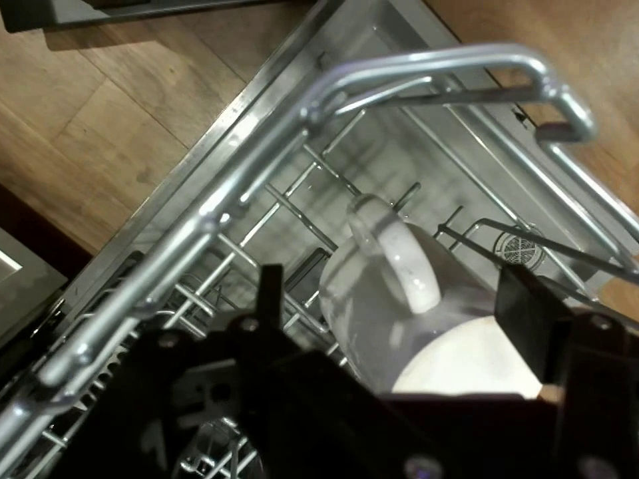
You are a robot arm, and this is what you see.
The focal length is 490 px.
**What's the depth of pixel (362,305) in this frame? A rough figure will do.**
24 cm

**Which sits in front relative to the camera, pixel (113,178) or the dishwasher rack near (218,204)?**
The dishwasher rack near (218,204)

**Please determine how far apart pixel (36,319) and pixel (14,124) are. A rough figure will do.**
36 cm

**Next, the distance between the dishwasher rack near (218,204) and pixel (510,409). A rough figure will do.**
7 cm

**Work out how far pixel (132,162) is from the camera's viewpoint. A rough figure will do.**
84 cm

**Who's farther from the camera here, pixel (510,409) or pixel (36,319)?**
Pixel (36,319)

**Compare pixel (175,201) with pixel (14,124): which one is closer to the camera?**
Pixel (175,201)

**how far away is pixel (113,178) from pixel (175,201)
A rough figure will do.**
25 cm

